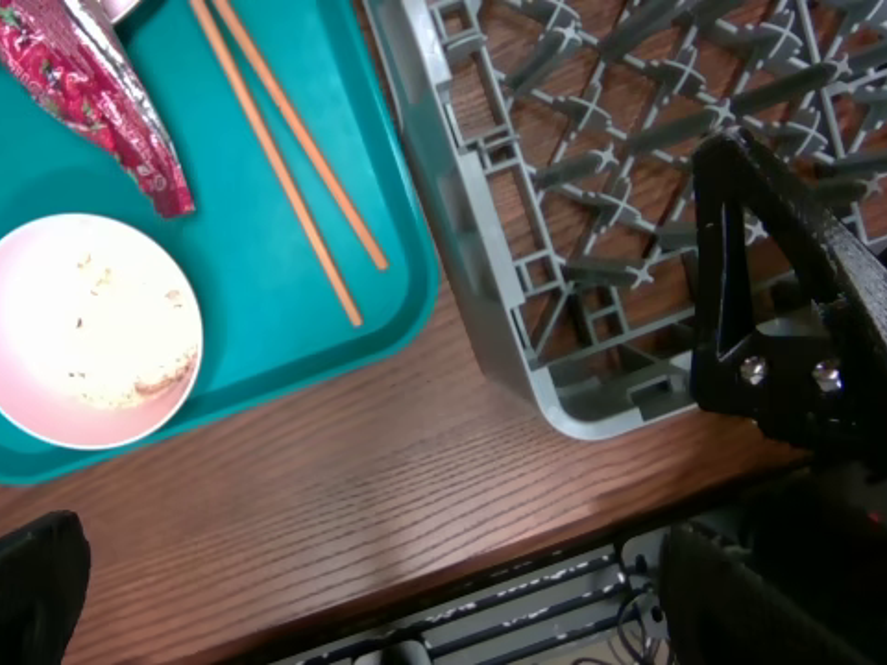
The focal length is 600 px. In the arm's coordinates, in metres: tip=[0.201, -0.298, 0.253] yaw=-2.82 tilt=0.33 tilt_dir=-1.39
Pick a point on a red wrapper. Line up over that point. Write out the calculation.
Red wrapper: pixel (87, 93)
Going straight down, the gripper lands at: (353, 335)
Error right in the picture: about -0.131 m
Error up in the picture: about 0.124 m
Picture right, in the arm's axes = (cos(yaw), sin(yaw)) = (cos(-2.82), sin(-2.82)) = (-0.949, -0.316)
Picture up, in the arm's axes = (-sin(yaw), cos(yaw)) = (0.316, -0.949)
Move = error right * picture right + error up * picture up = -0.131 * (-0.949, -0.316) + 0.124 * (0.316, -0.949) = (0.164, -0.076) m
Target = tip + move = (0.201, -0.298) + (0.164, -0.076) = (0.365, -0.374) m
Distance to move = sqrt(0.164^2 + (-0.076)^2) = 0.181 m
Lined up before the move (within 0.02 m)? 0.181 >= 0.02, so no
